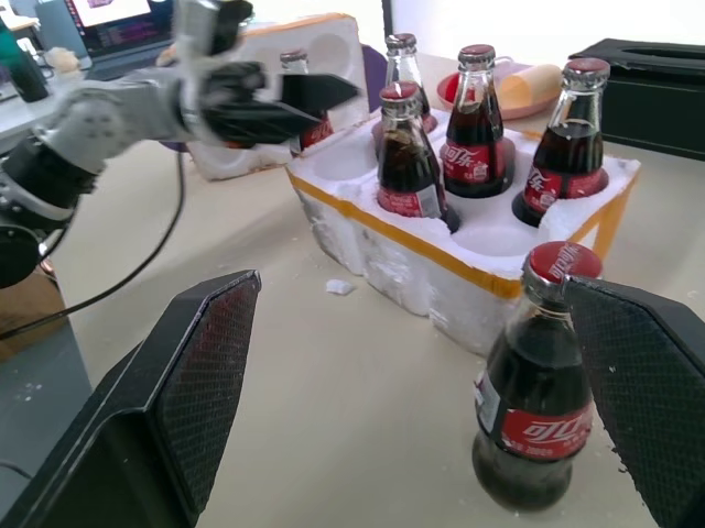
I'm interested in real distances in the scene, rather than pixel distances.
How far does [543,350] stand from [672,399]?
0.12 meters

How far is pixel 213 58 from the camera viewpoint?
327mm

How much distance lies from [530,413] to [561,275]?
0.07 m

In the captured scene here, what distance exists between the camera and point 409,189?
324 mm

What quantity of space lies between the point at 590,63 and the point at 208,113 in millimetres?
272

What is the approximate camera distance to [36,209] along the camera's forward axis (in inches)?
13.66

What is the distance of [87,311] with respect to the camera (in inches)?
17.51

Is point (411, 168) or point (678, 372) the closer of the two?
point (678, 372)

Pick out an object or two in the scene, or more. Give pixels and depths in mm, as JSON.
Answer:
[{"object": "bottle", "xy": [533, 380], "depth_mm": 186}]

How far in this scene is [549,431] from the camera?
19.5cm

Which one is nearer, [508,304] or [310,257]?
[508,304]

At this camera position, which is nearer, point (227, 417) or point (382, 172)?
point (227, 417)

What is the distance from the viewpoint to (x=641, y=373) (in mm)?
72

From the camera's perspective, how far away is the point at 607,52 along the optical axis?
53.7 centimetres

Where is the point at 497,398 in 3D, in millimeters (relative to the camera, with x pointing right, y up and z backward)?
(71, -64, -204)

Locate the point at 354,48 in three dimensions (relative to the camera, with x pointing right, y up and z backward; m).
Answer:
(0.009, 0.288, -0.577)

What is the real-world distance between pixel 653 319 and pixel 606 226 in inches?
11.21

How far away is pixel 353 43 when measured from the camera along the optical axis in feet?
1.88
